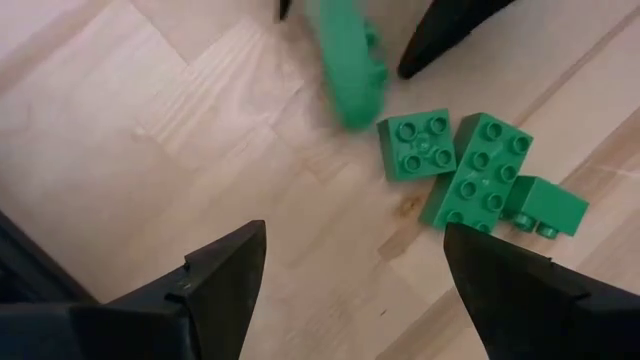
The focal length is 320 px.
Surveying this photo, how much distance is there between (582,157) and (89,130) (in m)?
0.273

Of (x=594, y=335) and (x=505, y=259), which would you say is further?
(x=505, y=259)

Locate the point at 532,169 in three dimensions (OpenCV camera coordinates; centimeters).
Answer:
(12.2, -0.8, 18.7)

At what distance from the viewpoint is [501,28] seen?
0.180 m

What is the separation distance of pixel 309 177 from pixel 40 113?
138mm

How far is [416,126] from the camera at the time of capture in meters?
0.159

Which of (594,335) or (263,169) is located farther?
(263,169)

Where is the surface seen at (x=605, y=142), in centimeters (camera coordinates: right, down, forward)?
(16.8, -2.5, 19.1)

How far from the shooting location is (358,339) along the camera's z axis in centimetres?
18.3

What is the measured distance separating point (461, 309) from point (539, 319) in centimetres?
13.7

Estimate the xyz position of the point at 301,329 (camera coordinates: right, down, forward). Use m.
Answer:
(-0.012, 0.081, 0.179)

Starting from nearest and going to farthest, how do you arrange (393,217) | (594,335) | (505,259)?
(594,335) < (505,259) < (393,217)

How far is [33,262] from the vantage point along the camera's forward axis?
5.99 inches

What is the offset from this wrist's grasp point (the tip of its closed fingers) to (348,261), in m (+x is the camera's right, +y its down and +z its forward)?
(0.004, 0.024, 0.070)

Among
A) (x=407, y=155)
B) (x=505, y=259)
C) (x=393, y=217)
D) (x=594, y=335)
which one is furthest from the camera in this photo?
(x=393, y=217)

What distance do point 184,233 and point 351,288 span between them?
0.312 ft

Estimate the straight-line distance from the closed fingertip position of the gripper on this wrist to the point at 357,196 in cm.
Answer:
7.0

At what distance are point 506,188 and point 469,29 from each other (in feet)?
0.263

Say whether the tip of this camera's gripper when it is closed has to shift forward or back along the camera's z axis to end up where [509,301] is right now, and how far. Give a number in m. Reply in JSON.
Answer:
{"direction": "back", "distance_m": 0.037}

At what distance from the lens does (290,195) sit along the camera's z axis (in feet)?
0.572

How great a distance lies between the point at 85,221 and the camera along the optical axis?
6.47 inches

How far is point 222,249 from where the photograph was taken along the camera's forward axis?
8.3 centimetres

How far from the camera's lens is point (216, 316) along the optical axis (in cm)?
7.6

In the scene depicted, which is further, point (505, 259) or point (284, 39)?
point (284, 39)

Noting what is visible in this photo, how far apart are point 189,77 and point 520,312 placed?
0.552ft

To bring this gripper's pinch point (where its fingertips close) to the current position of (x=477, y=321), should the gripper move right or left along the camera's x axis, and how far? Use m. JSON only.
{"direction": "right", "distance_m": 0.032}

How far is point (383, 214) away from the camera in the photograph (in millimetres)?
180
